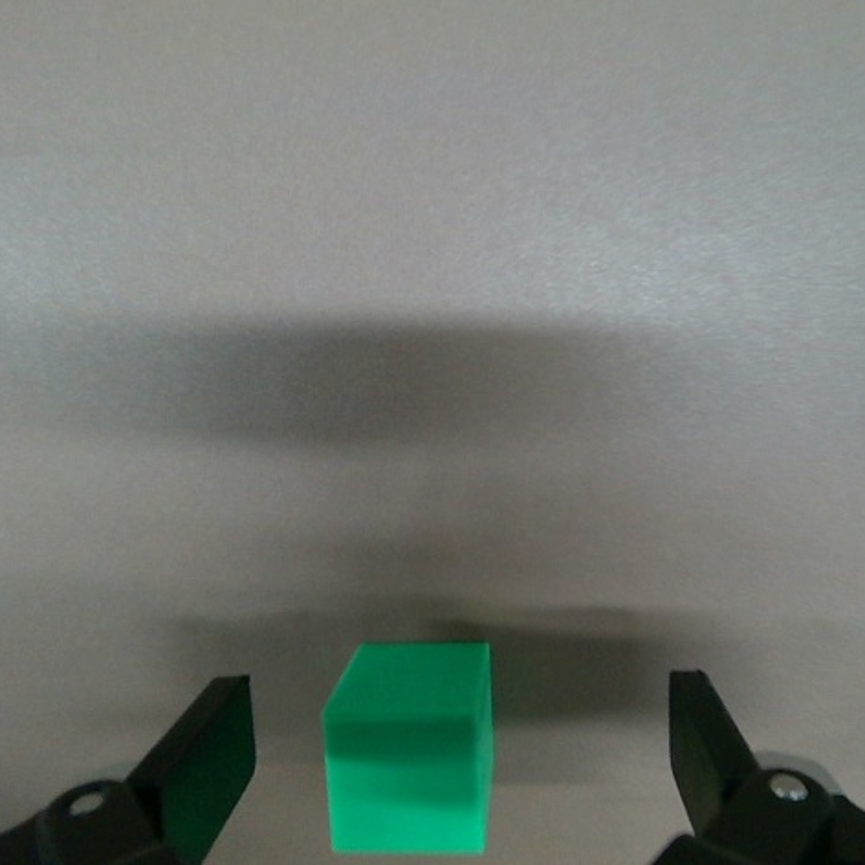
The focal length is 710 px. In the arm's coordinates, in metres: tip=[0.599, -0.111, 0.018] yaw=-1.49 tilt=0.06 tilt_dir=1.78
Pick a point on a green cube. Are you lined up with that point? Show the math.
Green cube: pixel (407, 748)
Going straight down, the gripper lands at: (461, 686)
Error right in the image ≈ -0.009 m
Error up in the image ≈ -0.005 m
Image right, in the arm's axes = (cos(yaw), sin(yaw)) = (cos(-1.49), sin(-1.49)) = (0.081, -0.997)
Image up, in the arm's axes = (-sin(yaw), cos(yaw)) = (0.997, 0.081)
Move = error right × image right + error up × image up = -0.009 × (0.081, -0.997) + (-0.005) × (0.997, 0.081) = (-0.006, 0.009) m
Goal = tip + move = (0.599, -0.111) + (-0.006, 0.009) = (0.593, -0.102) m
Distance to move = √((-0.006)² + 0.009²) = 0.011 m
Lined up (within 0.02 m)? 0.011 < 0.02, so yes
